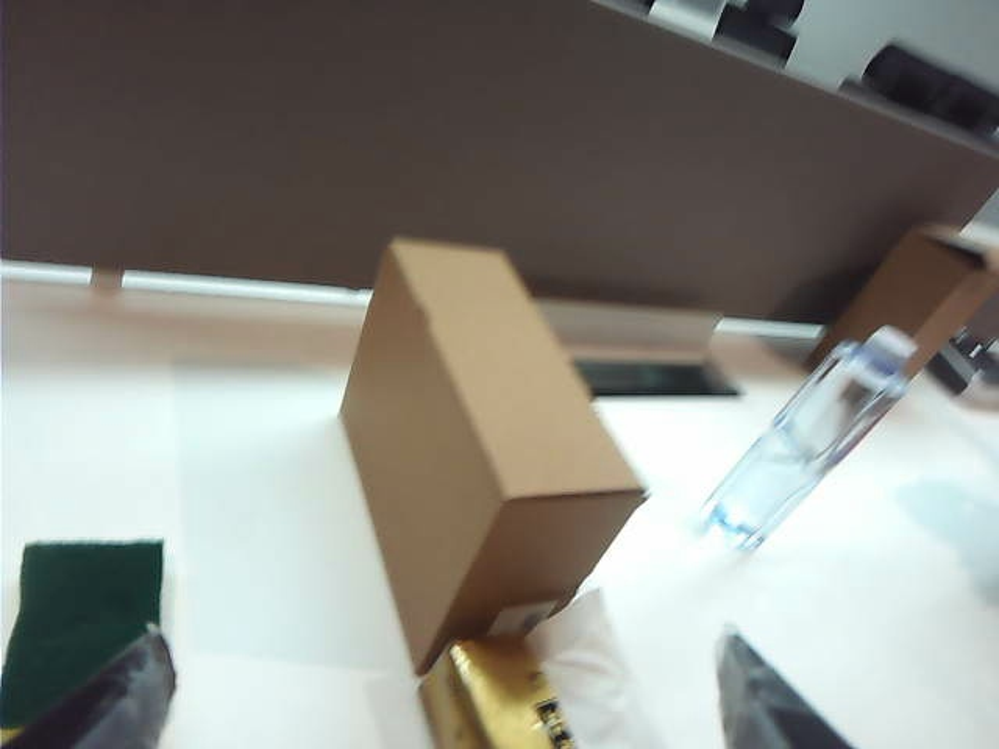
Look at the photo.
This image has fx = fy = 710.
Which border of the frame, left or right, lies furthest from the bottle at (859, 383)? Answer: Left.
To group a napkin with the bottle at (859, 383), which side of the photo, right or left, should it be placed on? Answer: Right.
